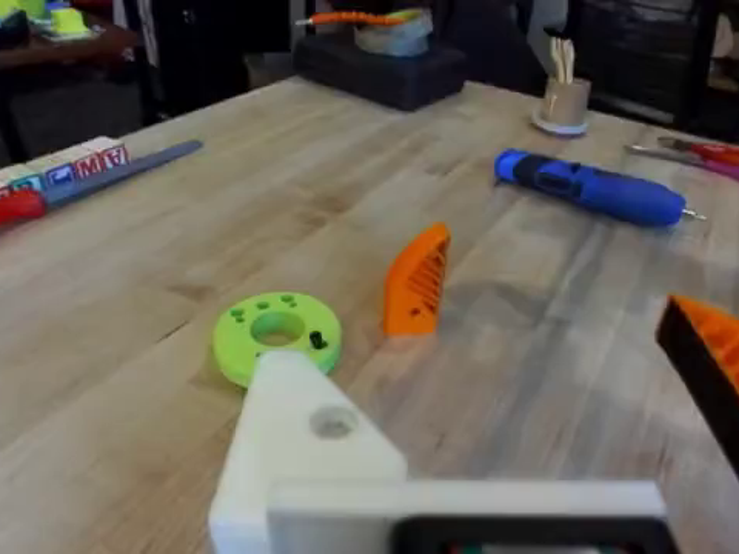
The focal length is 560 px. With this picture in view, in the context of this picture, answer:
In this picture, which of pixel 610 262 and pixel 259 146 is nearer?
pixel 610 262

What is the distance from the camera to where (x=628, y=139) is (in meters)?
0.783

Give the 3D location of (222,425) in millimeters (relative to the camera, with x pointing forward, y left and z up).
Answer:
(351, 90, -92)

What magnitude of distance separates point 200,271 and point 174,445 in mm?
178

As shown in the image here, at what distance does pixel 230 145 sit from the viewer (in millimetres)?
693

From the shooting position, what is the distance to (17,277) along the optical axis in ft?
1.520

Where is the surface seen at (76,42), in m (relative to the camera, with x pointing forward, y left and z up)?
(1.367, 0.686, 0.551)

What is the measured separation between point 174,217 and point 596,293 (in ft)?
1.305

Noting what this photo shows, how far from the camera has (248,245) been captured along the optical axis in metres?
0.515

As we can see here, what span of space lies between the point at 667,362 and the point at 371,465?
15.22 inches

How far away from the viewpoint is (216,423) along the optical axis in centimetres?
35.2

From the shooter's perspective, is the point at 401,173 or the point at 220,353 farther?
the point at 401,173

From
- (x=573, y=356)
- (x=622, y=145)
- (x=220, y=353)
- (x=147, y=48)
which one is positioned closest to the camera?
(x=220, y=353)

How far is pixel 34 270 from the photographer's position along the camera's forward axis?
0.474m

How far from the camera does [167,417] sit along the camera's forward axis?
1.163 ft

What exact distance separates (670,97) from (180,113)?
2165 millimetres

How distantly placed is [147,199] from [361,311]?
0.896ft

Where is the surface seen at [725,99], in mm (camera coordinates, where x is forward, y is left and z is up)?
(1722, -1134, 566)

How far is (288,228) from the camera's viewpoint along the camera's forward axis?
21.39 inches

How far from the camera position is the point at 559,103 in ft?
2.499

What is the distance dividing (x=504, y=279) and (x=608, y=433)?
17.1 cm

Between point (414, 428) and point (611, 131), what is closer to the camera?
point (414, 428)

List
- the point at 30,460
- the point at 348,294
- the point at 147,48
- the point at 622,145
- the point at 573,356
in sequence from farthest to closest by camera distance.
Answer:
1. the point at 147,48
2. the point at 622,145
3. the point at 348,294
4. the point at 573,356
5. the point at 30,460
